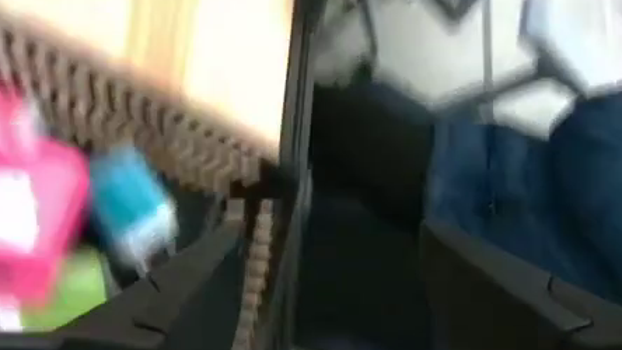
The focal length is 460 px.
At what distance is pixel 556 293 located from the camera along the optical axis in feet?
0.232

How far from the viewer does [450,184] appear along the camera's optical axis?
0.633 meters

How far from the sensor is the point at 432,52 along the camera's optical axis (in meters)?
1.792

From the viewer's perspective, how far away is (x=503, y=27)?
86.45 inches

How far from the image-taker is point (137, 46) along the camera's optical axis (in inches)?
8.58

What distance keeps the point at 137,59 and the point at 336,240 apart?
0.421 meters

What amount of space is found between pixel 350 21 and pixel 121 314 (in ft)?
4.809

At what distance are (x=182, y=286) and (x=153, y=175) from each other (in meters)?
0.140

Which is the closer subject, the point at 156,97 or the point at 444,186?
the point at 156,97

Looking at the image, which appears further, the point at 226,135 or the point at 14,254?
the point at 226,135

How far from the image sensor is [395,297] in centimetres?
59.6

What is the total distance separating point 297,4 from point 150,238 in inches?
7.30

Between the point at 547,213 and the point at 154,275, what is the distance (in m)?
0.595

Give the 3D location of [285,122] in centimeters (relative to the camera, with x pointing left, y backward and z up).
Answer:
(1.6, -27.0, 3.2)

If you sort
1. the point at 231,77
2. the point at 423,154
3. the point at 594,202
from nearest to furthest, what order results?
the point at 231,77 < the point at 594,202 < the point at 423,154

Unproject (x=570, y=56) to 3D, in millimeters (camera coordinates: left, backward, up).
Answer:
(-417, -733, 191)

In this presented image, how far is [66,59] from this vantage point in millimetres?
150

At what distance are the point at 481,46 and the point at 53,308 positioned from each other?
2.166 meters

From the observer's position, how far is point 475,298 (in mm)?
82

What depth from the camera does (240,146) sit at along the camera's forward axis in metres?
0.191

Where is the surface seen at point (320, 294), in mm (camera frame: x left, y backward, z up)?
(-11, -586, -152)

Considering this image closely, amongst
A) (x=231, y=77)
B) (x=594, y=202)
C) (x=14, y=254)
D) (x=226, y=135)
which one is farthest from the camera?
(x=594, y=202)

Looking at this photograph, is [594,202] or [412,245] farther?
[412,245]
